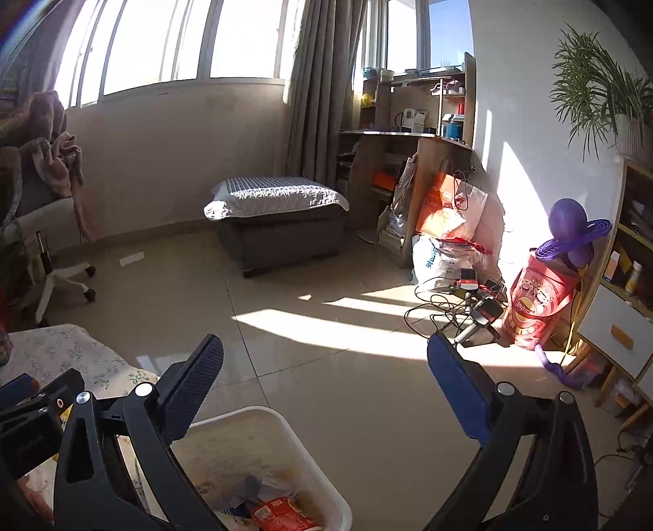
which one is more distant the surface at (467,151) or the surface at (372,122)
the surface at (372,122)
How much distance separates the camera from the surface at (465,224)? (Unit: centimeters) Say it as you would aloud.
one hundred two centimetres
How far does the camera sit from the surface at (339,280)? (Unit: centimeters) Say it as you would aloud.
one hundred fifteen centimetres
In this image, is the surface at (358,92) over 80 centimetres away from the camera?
yes
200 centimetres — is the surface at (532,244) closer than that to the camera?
yes
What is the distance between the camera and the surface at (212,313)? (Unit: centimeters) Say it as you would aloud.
eighty-seven centimetres
